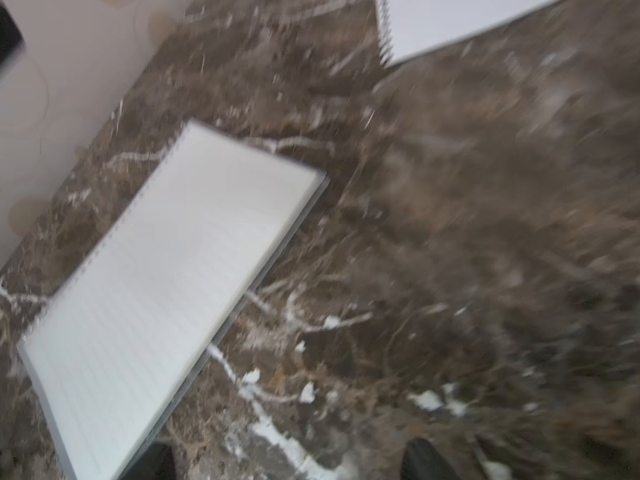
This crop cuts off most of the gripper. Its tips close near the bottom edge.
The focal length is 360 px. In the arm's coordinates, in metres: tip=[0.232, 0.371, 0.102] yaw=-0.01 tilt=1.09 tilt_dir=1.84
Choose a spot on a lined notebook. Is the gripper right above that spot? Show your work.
Lined notebook: at (112, 350)
Spot straight below the gripper: (389, 474)
Gap right in the image ≈ -0.211 m
Gap up in the image ≈ 0.084 m
Image right, in the arm's axes = (cos(yaw), sin(yaw)) = (cos(-0.01), sin(-0.01)) = (1.000, -0.010)
Image up, in the arm's axes = (-sin(yaw), cos(yaw)) = (0.010, 1.000)
Move = gap right × image right + gap up × image up = -0.211 × (1.000, -0.010) + 0.084 × (0.010, 1.000) = (-0.210, 0.086) m
New position = tip + move = (0.232, 0.371) + (-0.210, 0.086) = (0.022, 0.457) m
Length of the move = √((-0.210)² + 0.086²) = 0.227 m
Lined up (within 0.02 m)? 0.227 ≥ 0.02, so no
